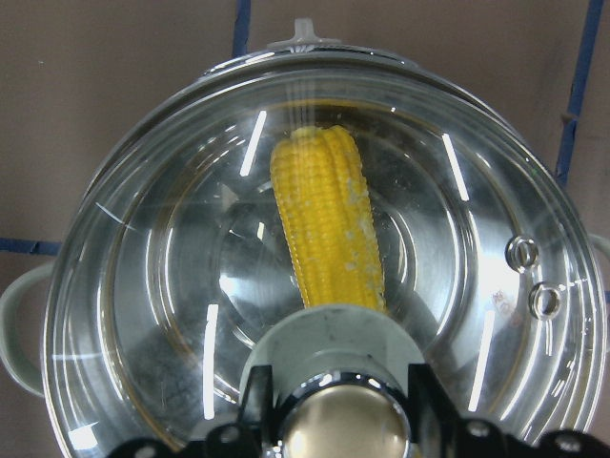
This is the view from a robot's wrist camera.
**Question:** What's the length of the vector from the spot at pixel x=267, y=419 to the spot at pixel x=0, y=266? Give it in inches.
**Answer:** 11.3 inches

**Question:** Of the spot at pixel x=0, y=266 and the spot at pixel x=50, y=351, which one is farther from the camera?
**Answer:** the spot at pixel x=0, y=266

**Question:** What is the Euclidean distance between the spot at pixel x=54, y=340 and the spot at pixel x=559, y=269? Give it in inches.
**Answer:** 8.9 inches

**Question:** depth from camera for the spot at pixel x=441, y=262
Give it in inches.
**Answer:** 10.9 inches

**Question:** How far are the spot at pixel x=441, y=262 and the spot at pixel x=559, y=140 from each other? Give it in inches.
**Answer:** 5.4 inches

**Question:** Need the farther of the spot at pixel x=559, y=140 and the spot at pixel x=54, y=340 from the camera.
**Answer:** the spot at pixel x=559, y=140

